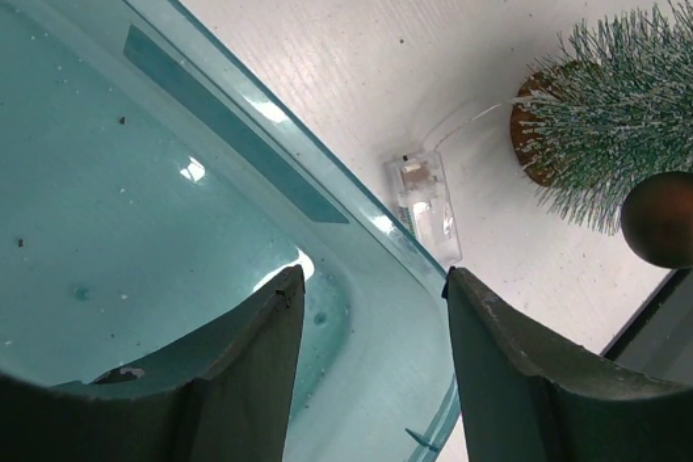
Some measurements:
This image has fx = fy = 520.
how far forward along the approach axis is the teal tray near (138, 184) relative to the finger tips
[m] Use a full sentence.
Depth-wise, along the approach, the teal tray near (138, 184) lies in front of the fingers by 0.102 meters.
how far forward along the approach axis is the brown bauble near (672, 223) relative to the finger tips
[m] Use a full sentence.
Depth-wise, along the approach, the brown bauble near (672, 223) lies in front of the fingers by 0.065 meters.
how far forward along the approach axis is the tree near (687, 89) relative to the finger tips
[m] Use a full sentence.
Depth-wise, along the approach, the tree near (687, 89) lies in front of the fingers by 0.123 meters.
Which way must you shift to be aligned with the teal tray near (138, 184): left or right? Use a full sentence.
To line up with the teal tray near (138, 184), the gripper must shift left.
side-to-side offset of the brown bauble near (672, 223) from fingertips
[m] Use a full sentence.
The side offset from the fingertips to the brown bauble near (672, 223) works out to 0.135 meters right.
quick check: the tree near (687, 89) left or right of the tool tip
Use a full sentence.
Relative to my fingers, the tree near (687, 89) is on my right.
